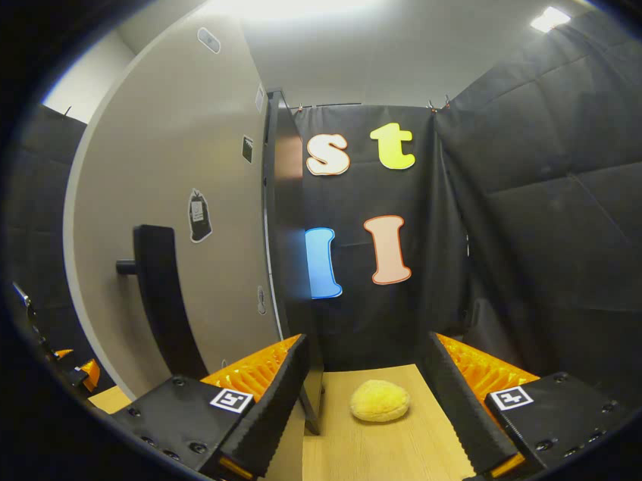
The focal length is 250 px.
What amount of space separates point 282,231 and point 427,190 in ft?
2.453

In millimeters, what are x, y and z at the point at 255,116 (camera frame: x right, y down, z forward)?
(-121, -232, 349)

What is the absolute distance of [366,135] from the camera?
0.971 m

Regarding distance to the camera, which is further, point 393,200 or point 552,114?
point 393,200

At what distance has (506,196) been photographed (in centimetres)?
57.1

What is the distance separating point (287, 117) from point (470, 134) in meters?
0.683

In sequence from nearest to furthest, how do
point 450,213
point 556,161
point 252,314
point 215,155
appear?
point 215,155, point 252,314, point 556,161, point 450,213

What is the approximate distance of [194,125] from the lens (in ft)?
0.627

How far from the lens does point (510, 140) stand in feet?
1.680

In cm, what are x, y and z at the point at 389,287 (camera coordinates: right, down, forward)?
(26.5, 21.3, 91.4)

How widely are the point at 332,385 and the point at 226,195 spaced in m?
0.734

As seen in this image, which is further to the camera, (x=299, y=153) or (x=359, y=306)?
(x=359, y=306)

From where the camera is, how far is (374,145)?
3.163ft

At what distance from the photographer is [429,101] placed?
99.5 centimetres

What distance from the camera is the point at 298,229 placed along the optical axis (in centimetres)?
59.4

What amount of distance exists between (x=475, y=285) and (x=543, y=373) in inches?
19.42

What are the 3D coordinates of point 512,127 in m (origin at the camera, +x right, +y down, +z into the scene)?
(0.562, -0.400, 0.488)

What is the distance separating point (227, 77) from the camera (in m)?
0.234

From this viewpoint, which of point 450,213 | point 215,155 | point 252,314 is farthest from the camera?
point 450,213

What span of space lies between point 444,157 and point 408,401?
3.445 ft

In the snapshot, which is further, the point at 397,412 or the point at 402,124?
the point at 402,124

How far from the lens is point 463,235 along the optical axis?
2.751ft

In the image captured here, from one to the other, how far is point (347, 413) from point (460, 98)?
4.387ft
